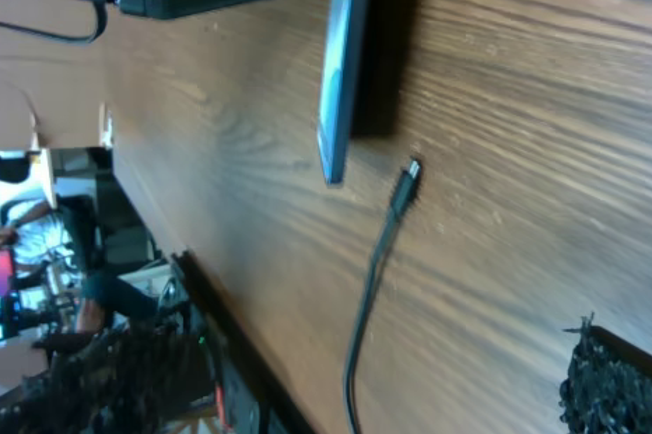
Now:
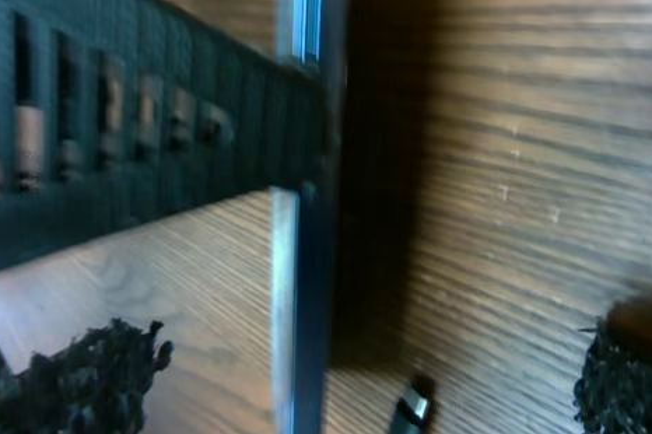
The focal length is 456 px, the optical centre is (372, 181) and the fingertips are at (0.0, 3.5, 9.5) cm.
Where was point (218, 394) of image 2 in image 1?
[298, 193]
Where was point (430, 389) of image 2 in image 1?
[421, 161]
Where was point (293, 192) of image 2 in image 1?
out of view
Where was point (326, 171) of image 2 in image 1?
out of view
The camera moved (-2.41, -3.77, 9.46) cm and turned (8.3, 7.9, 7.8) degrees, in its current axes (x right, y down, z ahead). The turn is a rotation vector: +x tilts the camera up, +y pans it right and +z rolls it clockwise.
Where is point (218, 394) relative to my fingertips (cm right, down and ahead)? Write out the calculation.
Same point in image 1: (298, 193)
Lens distortion: small
Without the rotation = (298, 193) rotated by (-8.3, -7.9, -7.8) degrees = (237, 276)
Shift in y = 276 - 394 = -118 px
Pixels from centre = 276 - 181 = 95 px
Depth = (focal length * move down - pixels from centre * move ahead) / shift = (456 * (-3.77) - 95 * 9.46) / (-118) = (-1719.12 - 898.7) / (-118) = -2617.82 / (-118) = 22.2 cm
Right of the camera = (x - centre x) * depth / focal length = (218 - 372) * 22.2 / 456 = -7.5 cm
Down from the camera = (y - centre y) * depth / focal length = (394 - 181) * 22.2 / 456 = 10.4 cm
Offset = (right, down, depth) - fingertips = (-7.5, 10.4, 22.2) - (0.0, 3.5, 9.5) = (-7.5, 6.9, 12.7) cm
If I closed now, would that point be between the fingertips? no
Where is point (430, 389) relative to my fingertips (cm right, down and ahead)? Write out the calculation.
Same point in image 1: (421, 161)
Lens distortion: small
Without the rotation = (421, 161) rotated by (-8.3, -7.9, -7.8) degrees = (359, 225)
Shift in y = 225 - 389 = -164 px
Pixels from centre = 225 - 181 = 44 px
Depth = (focal length * move down - pixels from centre * move ahead) / shift = (456 * (-3.77) - 44 * 9.46) / (-164) = (-1719.12 - 416.24) / (-164) = -2135.36 / (-164) = 13.0 cm
Right of the camera = (x - centre x) * depth / focal length = (430 - 372) * 13.0 / 456 = 1.7 cm
Down from the camera = (y - centre y) * depth / focal length = (389 - 181) * 13.0 / 456 = 5.9 cm
Offset = (right, down, depth) - fingertips = (1.7, 5.9, 13.0) - (0.0, 3.5, 9.5) = (1.7, 2.4, 3.5) cm
If I closed now, would that point be between the fingertips? no
